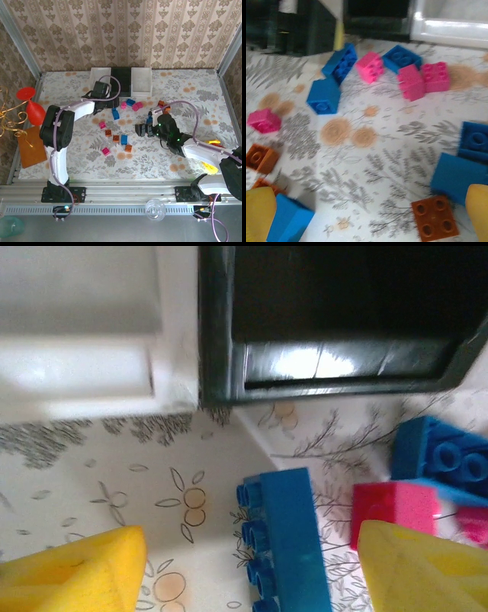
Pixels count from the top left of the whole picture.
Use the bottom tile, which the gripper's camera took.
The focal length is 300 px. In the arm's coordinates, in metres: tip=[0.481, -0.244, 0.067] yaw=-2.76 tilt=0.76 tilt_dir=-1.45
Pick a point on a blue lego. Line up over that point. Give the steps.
Blue lego: at (286, 543)
Spot straight below the gripper: (230, 531)
Gap right in the image ≈ 0.014 m
Gap up in the image ≈ -0.002 m
Image right, in the arm's axes = (cos(yaw), sin(yaw)) = (cos(-2.76), sin(-2.76)) = (-0.928, -0.372)
Image up, in the arm's axes = (-sin(yaw), cos(yaw)) = (0.372, -0.928)
Move = gap right × image right + gap up × image up = 0.014 × (-0.928, -0.372) + (-0.002) × (0.372, -0.928) = (-0.014, -0.003) m
New position = tip + move = (0.481, -0.244) + (-0.014, -0.003) = (0.467, -0.247) m
Distance to move = √((-0.014)² + (-0.003)²) = 0.014 m
Already lined up (within 0.02 m)? 0.014 < 0.02, so yes
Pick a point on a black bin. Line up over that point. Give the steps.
Black bin: at (336, 368)
Spot straight below the gripper: (230, 531)
Gap right in the image ≈ 0.035 m
Gap up in the image ≈ 0.063 m
Image right, in the arm's axes = (cos(yaw), sin(yaw)) = (cos(-2.76), sin(-2.76)) = (-0.928, -0.372)
Image up, in the arm's axes = (-sin(yaw), cos(yaw)) = (0.372, -0.928)
Move = gap right × image right + gap up × image up = 0.035 × (-0.928, -0.372) + 0.063 × (0.372, -0.928) = (-0.009, -0.071) m
New position = tip + move = (0.481, -0.244) + (-0.009, -0.071) = (0.472, -0.315) m
Distance to move = √((-0.009)² + (-0.071)²) = 0.072 m
Already lined up (within 0.02 m)? 0.072 ≥ 0.02, so no
